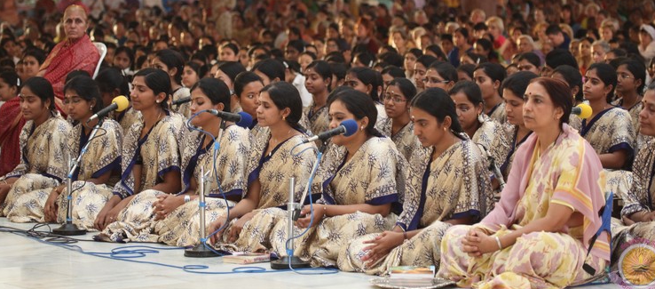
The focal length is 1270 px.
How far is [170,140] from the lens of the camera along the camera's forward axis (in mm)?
8208

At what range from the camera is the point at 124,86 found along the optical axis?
9.64 metres

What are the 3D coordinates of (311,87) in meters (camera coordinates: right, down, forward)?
(-0.12, -0.43, 9.54)

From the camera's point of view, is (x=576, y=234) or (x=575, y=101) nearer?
(x=576, y=234)

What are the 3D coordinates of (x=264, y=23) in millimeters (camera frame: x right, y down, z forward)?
(-996, -1921, 20145)

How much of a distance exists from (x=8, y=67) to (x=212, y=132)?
4.78 m

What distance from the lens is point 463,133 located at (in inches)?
258

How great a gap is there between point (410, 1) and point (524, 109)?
15748 mm

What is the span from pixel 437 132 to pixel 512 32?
27.9ft

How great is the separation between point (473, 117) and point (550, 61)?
246 cm

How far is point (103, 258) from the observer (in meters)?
7.11

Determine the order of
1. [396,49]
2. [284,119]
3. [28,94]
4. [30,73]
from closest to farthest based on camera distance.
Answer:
[284,119], [28,94], [30,73], [396,49]

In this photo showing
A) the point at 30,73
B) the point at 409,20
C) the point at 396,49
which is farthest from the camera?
the point at 409,20

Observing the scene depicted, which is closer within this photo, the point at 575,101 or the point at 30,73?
the point at 575,101

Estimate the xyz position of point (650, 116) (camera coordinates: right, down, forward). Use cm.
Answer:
(164, -14, 643)

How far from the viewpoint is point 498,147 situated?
7828mm

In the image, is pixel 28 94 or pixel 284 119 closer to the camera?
pixel 284 119

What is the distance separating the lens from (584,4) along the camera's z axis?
19726mm

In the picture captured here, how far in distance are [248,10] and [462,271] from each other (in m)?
15.7

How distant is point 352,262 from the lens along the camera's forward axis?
6.56m

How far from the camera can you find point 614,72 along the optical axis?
25.8ft

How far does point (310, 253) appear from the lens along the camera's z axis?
270 inches

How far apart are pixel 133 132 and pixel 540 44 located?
7036 mm
